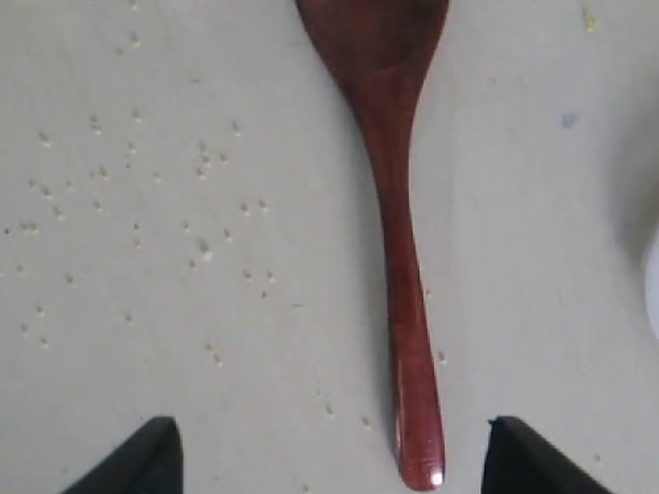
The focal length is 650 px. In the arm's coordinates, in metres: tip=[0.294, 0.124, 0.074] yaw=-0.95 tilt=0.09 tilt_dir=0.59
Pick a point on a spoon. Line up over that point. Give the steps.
Spoon: pixel (375, 45)
Going straight down, the gripper lands at: (332, 323)
Offset right in the image ~ 0.010 m
Offset up in the image ~ 0.079 m
Image right, in the arm's axes = (cos(yaw), sin(yaw)) = (cos(-0.95), sin(-0.95)) = (0.582, -0.813)
Image up, in the arm's axes = (-sin(yaw), cos(yaw)) = (0.813, 0.582)
Move = offset right * image right + offset up * image up = 0.010 * (0.582, -0.813) + 0.079 * (0.813, 0.582) = (0.070, 0.038) m
Target = tip + move = (0.294, 0.124) + (0.070, 0.038) = (0.364, 0.162) m
Length of the move = sqrt(0.070**2 + 0.038**2) = 0.080 m
Lined up before moving (within 0.02 m)? 0.080 >= 0.02, so no
